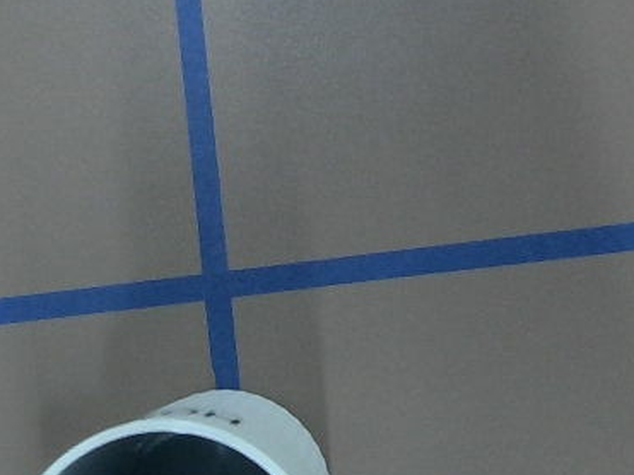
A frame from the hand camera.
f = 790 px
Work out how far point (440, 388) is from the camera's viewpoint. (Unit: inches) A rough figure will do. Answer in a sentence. It's roughly 11 inches from the lens.
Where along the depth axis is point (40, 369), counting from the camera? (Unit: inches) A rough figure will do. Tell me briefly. Maybe 12 inches.
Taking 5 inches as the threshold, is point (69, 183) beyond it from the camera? Yes.
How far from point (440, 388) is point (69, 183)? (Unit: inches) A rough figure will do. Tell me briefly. Somewhere around 6 inches.
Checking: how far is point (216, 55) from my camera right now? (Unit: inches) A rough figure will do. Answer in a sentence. It's roughly 12 inches from the lens.
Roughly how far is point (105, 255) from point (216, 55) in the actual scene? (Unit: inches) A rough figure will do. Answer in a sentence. It's about 3 inches.
